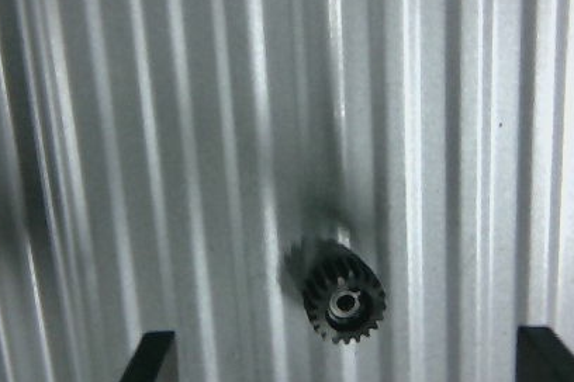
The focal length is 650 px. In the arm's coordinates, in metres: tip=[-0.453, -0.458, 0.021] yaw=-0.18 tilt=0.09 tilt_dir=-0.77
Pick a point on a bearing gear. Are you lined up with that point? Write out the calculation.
Bearing gear: at (343, 295)
Where the gripper would land: (335, 323)
Offset right in the image ≈ 0.003 m
Offset up in the image ≈ 0.007 m
Image right, in the arm's axes = (cos(yaw), sin(yaw)) = (cos(-0.18), sin(-0.18)) = (0.984, -0.179)
Image up, in the arm's axes = (-sin(yaw), cos(yaw)) = (0.179, 0.984)
Move = offset right × image right + offset up × image up = 0.003 × (0.984, -0.179) + 0.007 × (0.179, 0.984) = (0.004, 0.006) m
Target = tip + move = (-0.453, -0.458) + (0.004, 0.006) = (-0.449, -0.452) m
Distance to move = √(0.004² + 0.006²) = 0.007 m
Lined up (within 0.02 m)? 0.007 < 0.02, so yes
